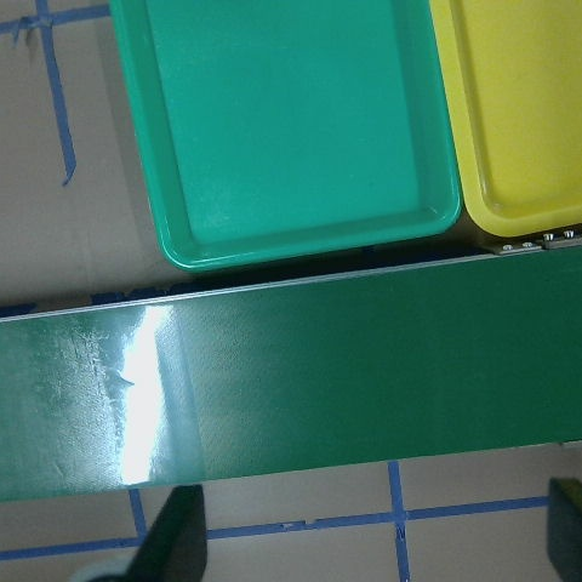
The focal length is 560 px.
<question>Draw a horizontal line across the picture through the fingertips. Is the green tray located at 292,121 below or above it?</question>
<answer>In the picture, the green tray located at 292,121 is above the fingertips.</answer>
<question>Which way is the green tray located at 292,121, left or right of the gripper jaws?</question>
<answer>Looks like left.</answer>
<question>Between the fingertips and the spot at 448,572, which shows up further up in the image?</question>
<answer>The fingertips are further up in the image.</answer>
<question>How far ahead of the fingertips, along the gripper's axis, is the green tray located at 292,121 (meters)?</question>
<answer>0.327 metres forward.</answer>
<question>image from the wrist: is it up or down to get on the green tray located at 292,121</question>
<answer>Go up to aim at the green tray located at 292,121.</answer>
